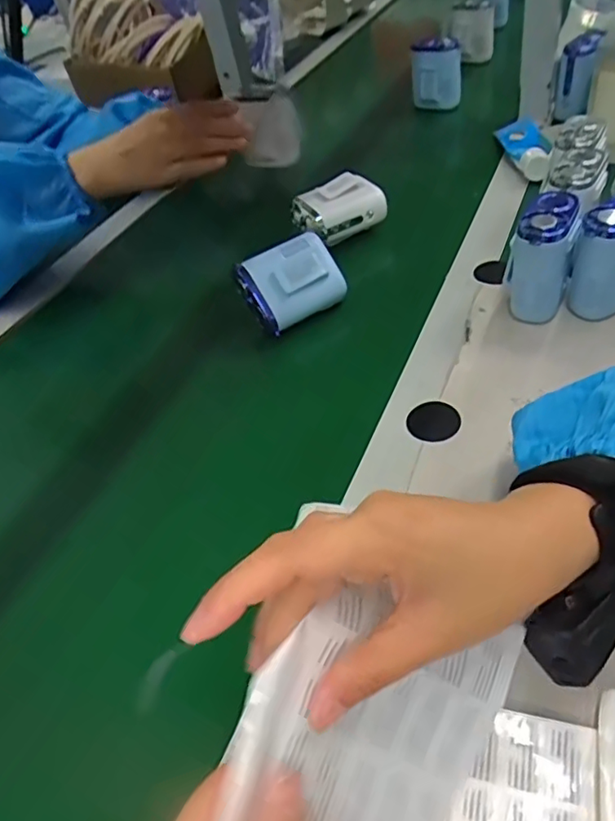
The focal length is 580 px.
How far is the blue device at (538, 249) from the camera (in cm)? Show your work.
Endpoints: (557, 191), (525, 323)
Physical span ≈ 10.4 cm
Span in pixels = √((557 − 525)² + (323 − 191)²) = 136 px
Distance = focal length × physical span / span in pixels = 580 × 10.4 / 136 = 44.4 cm
